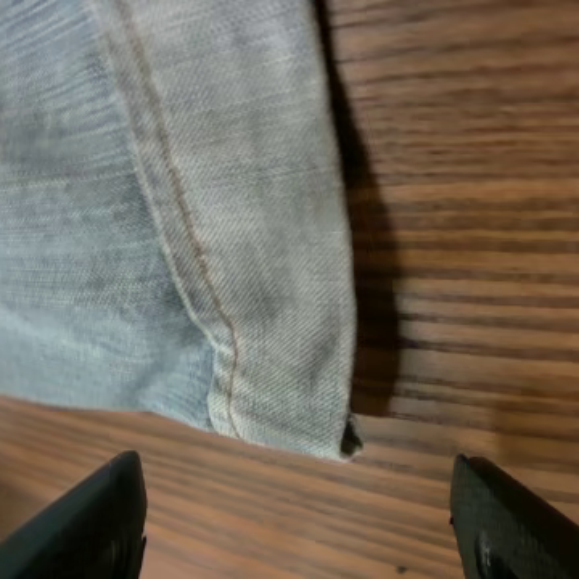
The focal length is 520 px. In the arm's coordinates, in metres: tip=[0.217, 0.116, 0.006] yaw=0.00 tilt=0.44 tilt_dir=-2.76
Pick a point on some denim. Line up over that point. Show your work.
Denim: pixel (78, 240)
Going straight down, the gripper lands at: (327, 444)
Error right in the image ~ -0.061 m
Error up in the image ~ 0.028 m
Image right, in the arm's axes = (cos(yaw), sin(yaw)) = (cos(0.00), sin(0.00)) = (1.000, 0.000)
Image up, in the arm's axes = (-sin(yaw), cos(yaw)) = (0.000, 1.000)
Move = error right * image right + error up * image up = -0.061 * (1.000, 0.000) + 0.028 * (0.000, 1.000) = (-0.061, 0.028) m
Target = tip + move = (0.217, 0.116) + (-0.061, 0.028) = (0.156, 0.144) m
Length of the move = sqrt((-0.061)**2 + 0.028**2) = 0.067 m
Lined up before moving (within 0.02 m)? 0.067 >= 0.02, so no
